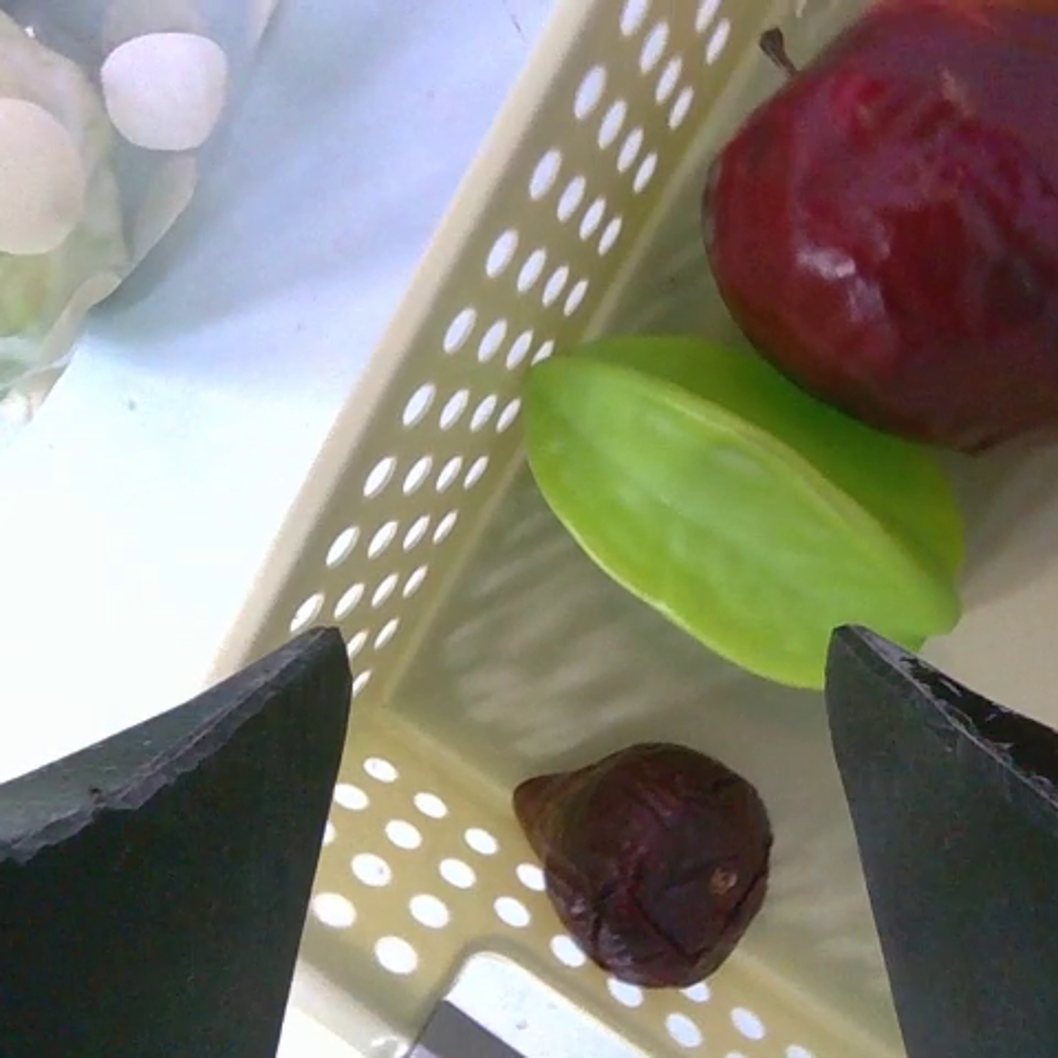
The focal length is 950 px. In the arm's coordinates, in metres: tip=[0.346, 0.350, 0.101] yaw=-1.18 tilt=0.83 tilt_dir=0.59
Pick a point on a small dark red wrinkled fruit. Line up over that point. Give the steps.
Small dark red wrinkled fruit: at (649, 821)
Going straight down, the gripper lands at: (631, 603)
Offset right in the picture ≈ 0.003 m
Offset up in the picture ≈ -0.047 m
Picture right, in the arm's axes = (cos(yaw), sin(yaw)) = (cos(-1.18), sin(-1.18)) = (0.381, -0.925)
Picture up, in the arm's axes = (-sin(yaw), cos(yaw)) = (0.925, 0.381)
Move = offset right * picture right + offset up * picture up = 0.003 * (0.381, -0.925) + (-0.047) * (0.925, 0.381) = (-0.042, -0.021) m
Target = tip + move = (0.346, 0.350) + (-0.042, -0.021) = (0.304, 0.329) m
Distance to move = sqrt((-0.042)^2 + (-0.021)^2) = 0.047 m
Lined up before the move (within 0.02 m)? 0.047 >= 0.02, so no
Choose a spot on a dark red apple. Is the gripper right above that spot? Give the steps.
Dark red apple: at (968, 270)
Going straight down, the gripper lands at: (631, 603)
Offset right in the picture ≈ 0.058 m
Offset up in the picture ≈ 0.058 m
Picture right, in the arm's axes = (cos(yaw), sin(yaw)) = (cos(-1.18), sin(-1.18)) = (0.381, -0.925)
Picture up, in the arm's axes = (-sin(yaw), cos(yaw)) = (0.925, 0.381)
Move = offset right * picture right + offset up * picture up = 0.058 * (0.381, -0.925) + 0.058 * (0.925, 0.381) = (0.076, -0.032) m
Target = tip + move = (0.346, 0.350) + (0.076, -0.032) = (0.422, 0.318) m
Distance to move = sqrt(0.076^2 + (-0.032)^2) = 0.082 m
Lined up (within 0.02 m)? 0.082 >= 0.02, so no
